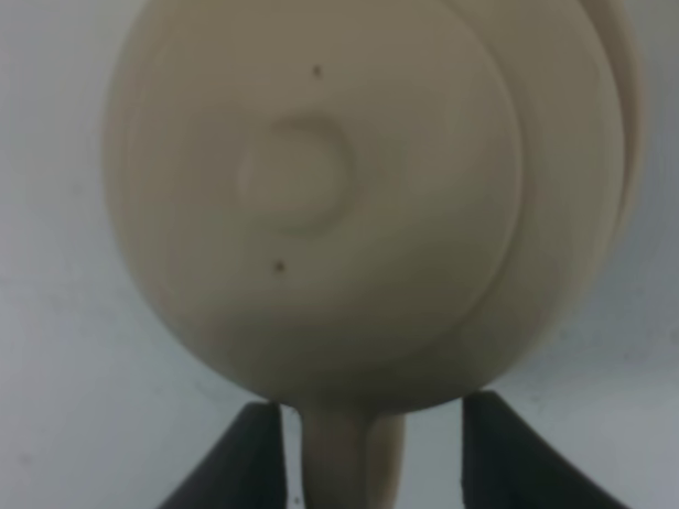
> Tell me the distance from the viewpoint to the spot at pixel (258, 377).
Estimated at 4 inches.
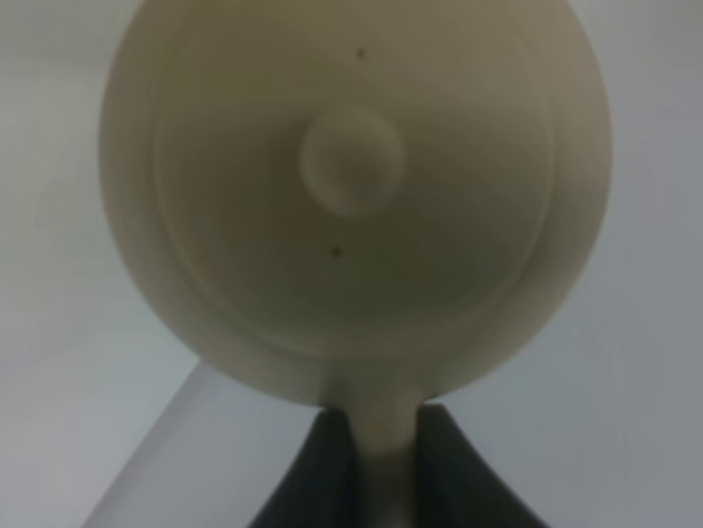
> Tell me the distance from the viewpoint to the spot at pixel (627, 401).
Estimated at 15 inches.
